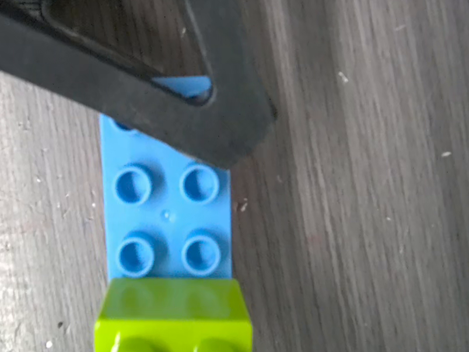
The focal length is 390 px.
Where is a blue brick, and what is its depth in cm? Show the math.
Location: (167, 198)
Opposite edges: (104, 197), (230, 196)
Apparent size = √((230 − 104)² + (197 − 196)²) = 126 px
True size ≈ 3.2 cm
Depth = focal length × true size ÷ apparent size = 390 × 3.2 ÷ 126 = 9.9 cm
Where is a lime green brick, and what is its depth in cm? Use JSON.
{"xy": [171, 326], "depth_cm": 7.8}
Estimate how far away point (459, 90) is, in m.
0.134
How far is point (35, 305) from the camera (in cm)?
14.1
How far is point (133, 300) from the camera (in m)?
0.086
